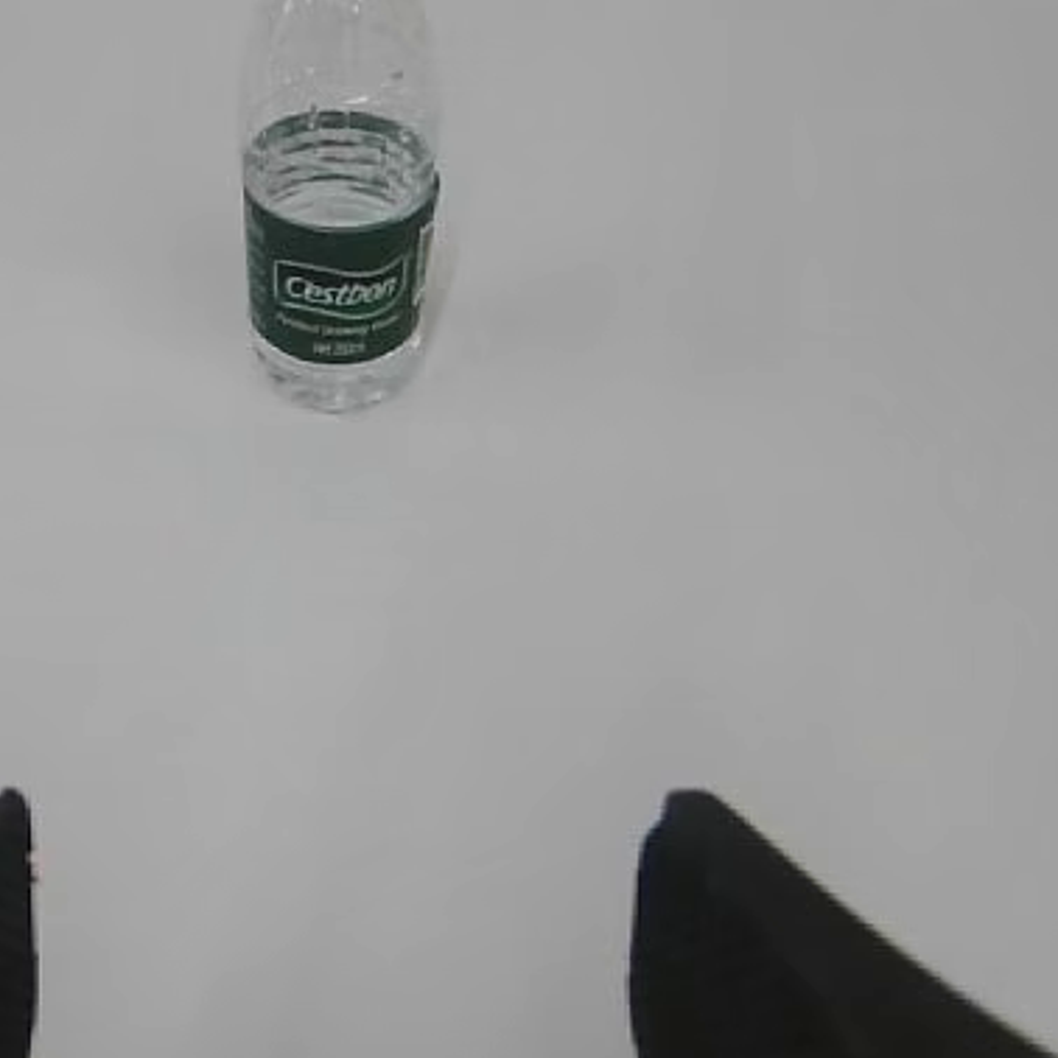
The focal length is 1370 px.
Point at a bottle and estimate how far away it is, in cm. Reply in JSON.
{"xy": [340, 71], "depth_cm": 38.2}
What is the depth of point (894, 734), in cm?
39.1
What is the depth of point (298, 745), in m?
0.39
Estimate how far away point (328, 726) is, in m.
0.39
